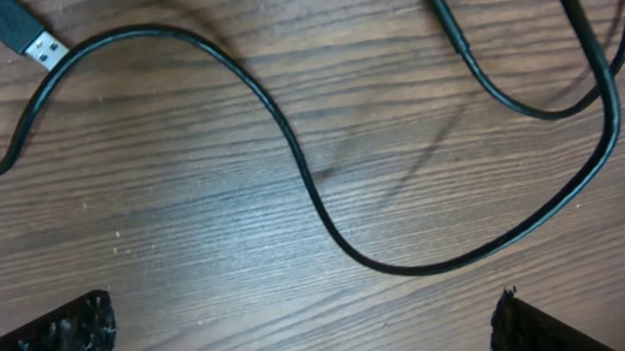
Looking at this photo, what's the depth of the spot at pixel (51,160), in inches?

Looks like 7.3 inches.

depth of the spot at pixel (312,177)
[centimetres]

The camera is 21.4 centimetres from the spot at pixel (312,177).

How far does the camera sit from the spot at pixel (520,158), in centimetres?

I'd estimate 23.4 centimetres.

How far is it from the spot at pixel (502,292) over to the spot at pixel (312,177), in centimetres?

~17.9 centimetres

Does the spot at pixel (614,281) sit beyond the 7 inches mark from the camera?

Yes.

